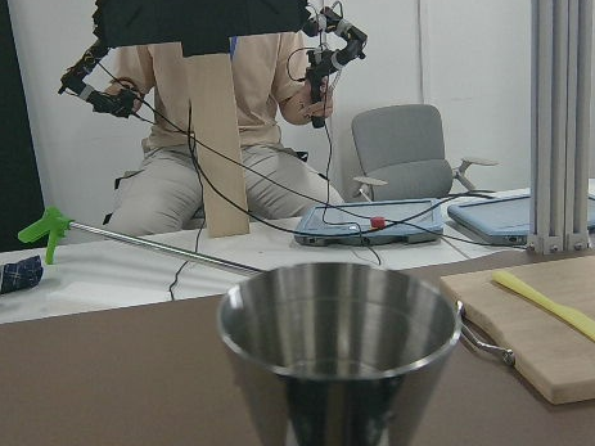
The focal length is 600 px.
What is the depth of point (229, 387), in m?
0.514
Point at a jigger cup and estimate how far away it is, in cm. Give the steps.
Position in the image: (330, 414)
Edges: (238, 385), (435, 385)
Apparent size = 435 - 238 = 197 px
Real size ≈ 6.8 cm
Depth = focal length * real size / apparent size = 600 * 6.8 / 197 = 20.7 cm
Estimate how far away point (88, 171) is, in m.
2.494
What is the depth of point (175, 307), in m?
0.693
